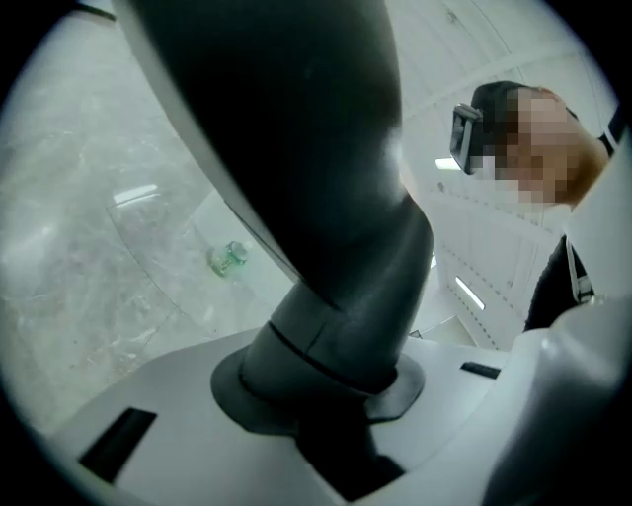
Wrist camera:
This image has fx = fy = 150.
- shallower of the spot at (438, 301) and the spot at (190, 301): the spot at (190, 301)
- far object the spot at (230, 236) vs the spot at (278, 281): the spot at (278, 281)
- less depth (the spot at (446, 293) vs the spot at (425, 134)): the spot at (425, 134)
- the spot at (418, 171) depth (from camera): 3.22 m
